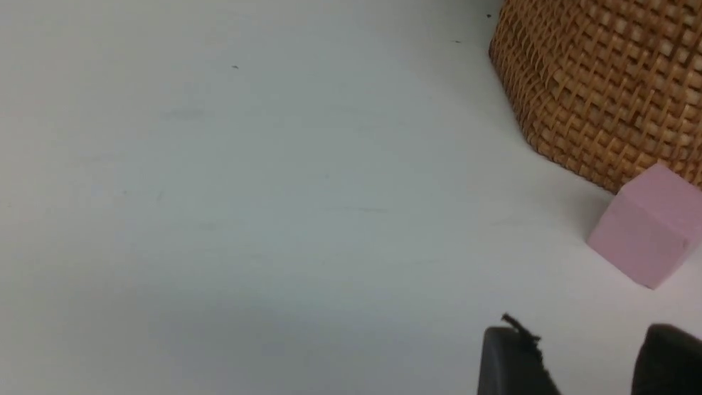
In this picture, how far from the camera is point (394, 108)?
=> 0.354 metres
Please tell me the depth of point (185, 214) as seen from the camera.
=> 0.271 metres
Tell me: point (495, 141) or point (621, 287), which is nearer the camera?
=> point (621, 287)
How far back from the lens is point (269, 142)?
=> 0.315 metres
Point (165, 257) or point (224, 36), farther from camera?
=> point (224, 36)
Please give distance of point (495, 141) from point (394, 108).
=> 0.057 metres
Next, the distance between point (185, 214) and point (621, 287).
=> 0.190 metres
